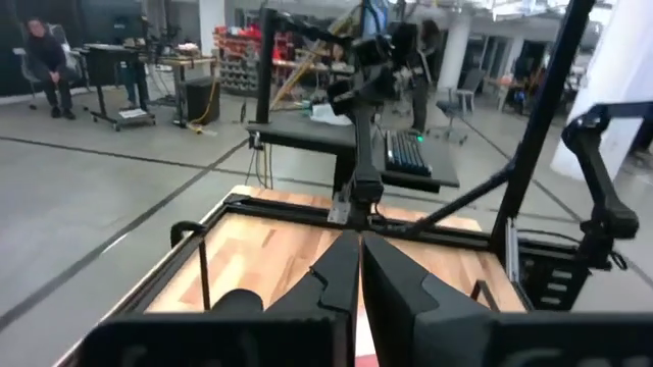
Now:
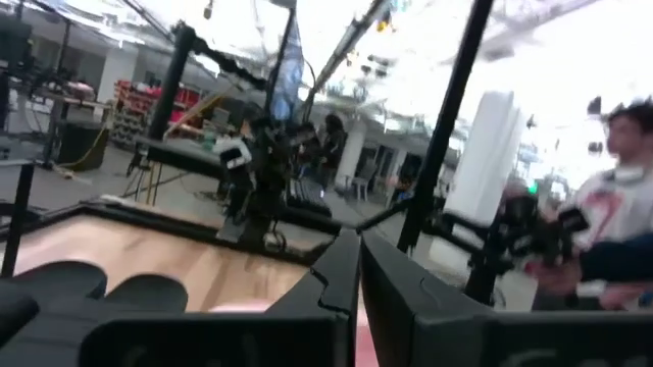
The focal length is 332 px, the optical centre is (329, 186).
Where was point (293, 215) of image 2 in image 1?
[393, 179]
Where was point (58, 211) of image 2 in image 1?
[213, 217]
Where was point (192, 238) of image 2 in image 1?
[309, 223]
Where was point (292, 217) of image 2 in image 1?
[393, 181]
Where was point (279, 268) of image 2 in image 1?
hidden
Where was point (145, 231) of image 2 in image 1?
[273, 223]
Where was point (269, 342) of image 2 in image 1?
on the gripper
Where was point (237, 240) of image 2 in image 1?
[345, 221]
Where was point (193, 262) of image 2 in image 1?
[314, 250]
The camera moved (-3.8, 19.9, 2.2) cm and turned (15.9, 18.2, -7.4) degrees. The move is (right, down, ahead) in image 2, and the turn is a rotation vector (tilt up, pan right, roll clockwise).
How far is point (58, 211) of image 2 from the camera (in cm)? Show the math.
Same point in image 1: (213, 217)
Lens distortion: small
Corrected for the turn = (213, 217) rotated by (-15.9, -18.2, 7.4) degrees = (49, 304)
Disparity in y = 304 - 211 = 93 px
Pixels from centre = 304 - 186 = 118 px
Depth = (focal length * move down - pixels from centre * move ahead) / disparity = (332 * 19.9 - 118 * 2.2) / 93 = (6606.8 - 259.6) / 93 = 6347.2 / 93 = 68.2 cm
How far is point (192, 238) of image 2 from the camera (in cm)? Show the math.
Same point in image 1: (309, 223)
Lens distortion: small
Corrected for the turn = (309, 223) rotated by (-15.9, -18.2, 7.4) degrees = (179, 319)
Disparity in y = 319 - 238 = 81 px
Pixels from centre = 319 - 186 = 133 px
Depth = (focal length * move down - pixels from centre * move ahead) / disparity = (332 * 19.9 - 133 * 2.2) / 81 = (6606.8 - 292.6) / 81 = 6314.2 / 81 = 78.0 cm
